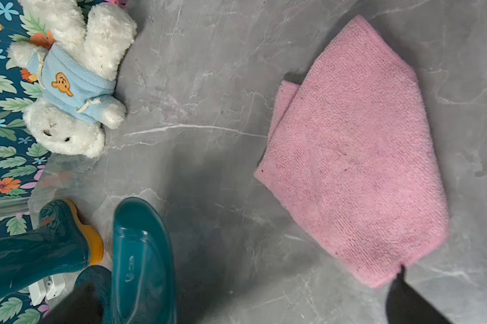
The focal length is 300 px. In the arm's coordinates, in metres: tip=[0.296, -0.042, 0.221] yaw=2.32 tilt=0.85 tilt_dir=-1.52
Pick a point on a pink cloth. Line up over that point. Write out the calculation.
Pink cloth: at (349, 170)
Where the gripper would land: (393, 204)
Offset right in the image ≈ -0.032 m
Offset up in the image ≈ 0.024 m
Image right, in the arm's axes = (cos(yaw), sin(yaw)) = (cos(2.32), sin(2.32)) = (-0.681, 0.732)
Image up, in the arm's axes = (-sin(yaw), cos(yaw)) = (-0.732, -0.681)
Move = offset right * image right + offset up * image up = -0.032 * (-0.681, 0.732) + 0.024 * (-0.732, -0.681) = (0.004, -0.040) m
Target = tip + move = (0.296, -0.042) + (0.004, -0.040) = (0.300, -0.082) m
Length of the move = sqrt(0.004^2 + (-0.040)^2) = 0.040 m
Lined up before moving (within 0.02 m)? 0.040 >= 0.02, so no
